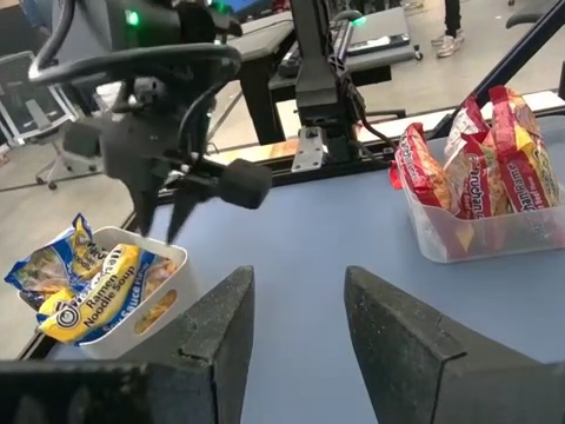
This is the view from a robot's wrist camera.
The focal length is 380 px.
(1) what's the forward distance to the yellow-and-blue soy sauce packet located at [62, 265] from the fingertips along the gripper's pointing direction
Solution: 310 mm
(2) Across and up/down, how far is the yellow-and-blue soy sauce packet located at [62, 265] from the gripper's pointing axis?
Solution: left 255 mm, then down 157 mm
